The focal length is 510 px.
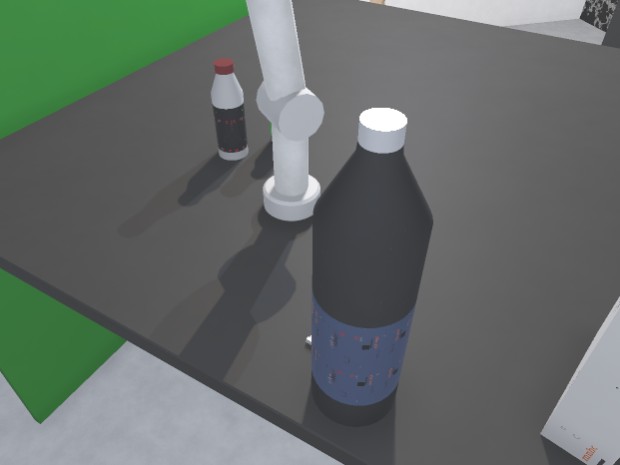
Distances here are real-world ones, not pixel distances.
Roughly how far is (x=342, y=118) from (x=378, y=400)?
1.984ft

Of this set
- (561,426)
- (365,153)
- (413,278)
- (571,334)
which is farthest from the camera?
(571,334)

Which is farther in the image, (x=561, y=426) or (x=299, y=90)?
(x=299, y=90)

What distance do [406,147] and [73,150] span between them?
56.9cm

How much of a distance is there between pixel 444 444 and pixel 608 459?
0.457 feet

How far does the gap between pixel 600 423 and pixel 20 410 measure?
4.191 feet

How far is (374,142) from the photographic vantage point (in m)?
0.316

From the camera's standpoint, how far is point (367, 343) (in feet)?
1.327

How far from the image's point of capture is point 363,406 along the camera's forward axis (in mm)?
469

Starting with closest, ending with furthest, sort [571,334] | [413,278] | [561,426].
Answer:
[413,278]
[561,426]
[571,334]

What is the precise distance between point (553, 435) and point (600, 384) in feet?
0.314

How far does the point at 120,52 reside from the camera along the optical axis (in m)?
1.046

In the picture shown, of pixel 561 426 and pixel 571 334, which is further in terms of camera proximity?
pixel 571 334

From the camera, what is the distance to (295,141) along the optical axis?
25.74 inches

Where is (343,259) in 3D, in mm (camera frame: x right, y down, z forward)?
(24, 19, 351)

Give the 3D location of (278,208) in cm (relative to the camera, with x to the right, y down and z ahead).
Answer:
(-4.5, -3.4, 71.0)

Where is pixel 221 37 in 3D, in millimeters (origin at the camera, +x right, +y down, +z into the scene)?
(-218, -479, 1244)

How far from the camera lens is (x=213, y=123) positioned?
3.059 feet

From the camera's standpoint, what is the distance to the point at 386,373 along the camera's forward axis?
0.443 m

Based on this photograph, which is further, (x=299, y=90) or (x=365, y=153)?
(x=299, y=90)

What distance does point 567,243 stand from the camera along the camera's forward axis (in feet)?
2.269

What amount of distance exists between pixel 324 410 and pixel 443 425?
117mm

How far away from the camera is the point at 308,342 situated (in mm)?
564
